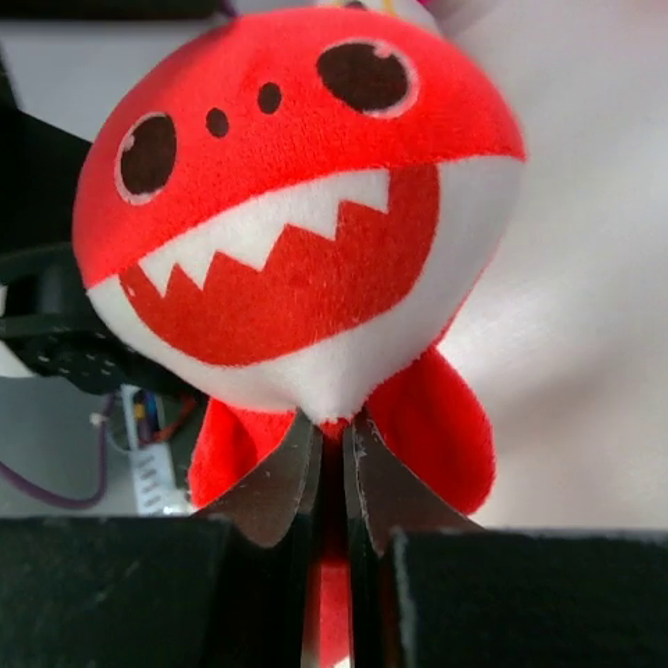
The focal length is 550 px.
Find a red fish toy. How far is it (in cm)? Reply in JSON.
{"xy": [299, 188], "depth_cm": 12.0}
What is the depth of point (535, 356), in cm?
30.1
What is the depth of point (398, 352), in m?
0.128
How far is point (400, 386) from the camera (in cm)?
14.2
